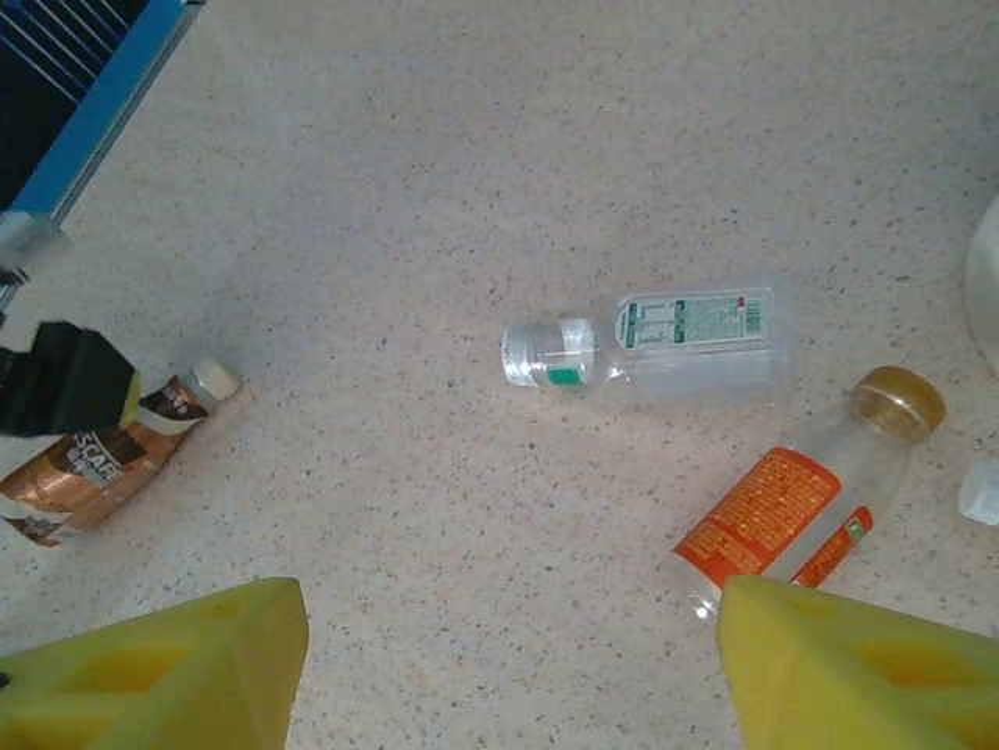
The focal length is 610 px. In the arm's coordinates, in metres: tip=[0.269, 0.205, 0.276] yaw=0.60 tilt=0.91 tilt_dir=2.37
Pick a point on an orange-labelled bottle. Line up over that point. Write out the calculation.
Orange-labelled bottle: pixel (804, 499)
Going straight down, the gripper lands at: (631, 641)
Offset right in the image ≈ 0.088 m
Offset up in the image ≈ 0.057 m
Image right, in the arm's axes = (cos(yaw), sin(yaw)) = (cos(0.60), sin(0.60)) = (0.825, 0.565)
Image up, in the arm's axes = (-sin(yaw), cos(yaw)) = (-0.565, 0.825)
Move = offset right × image right + offset up × image up = 0.088 × (0.825, 0.565) + 0.057 × (-0.565, 0.825) = (0.040, 0.097) m
Goal = tip + move = (0.269, 0.205) + (0.040, 0.097) = (0.309, 0.302) m
Distance to move = √(0.040² + 0.097²) = 0.105 m
Lined up before the move (within 0.02 m)? 0.105 ≥ 0.02, so no
